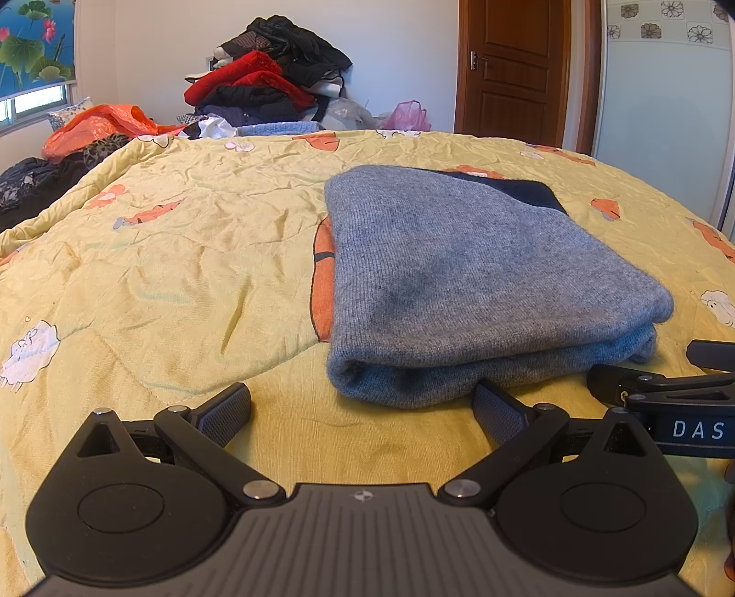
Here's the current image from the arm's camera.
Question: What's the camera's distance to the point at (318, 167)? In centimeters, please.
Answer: I'd estimate 46.3 centimeters.

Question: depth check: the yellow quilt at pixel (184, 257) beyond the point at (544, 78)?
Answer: No

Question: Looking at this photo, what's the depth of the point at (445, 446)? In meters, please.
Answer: It's roughly 0.125 meters from the lens.

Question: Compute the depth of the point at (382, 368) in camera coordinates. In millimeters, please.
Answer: I'd say 139 millimeters.

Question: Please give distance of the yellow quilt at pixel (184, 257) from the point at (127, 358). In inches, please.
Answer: Best guess: 4.4 inches.

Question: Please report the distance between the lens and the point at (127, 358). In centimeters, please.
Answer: The camera is 15.5 centimeters from the point at (127, 358).

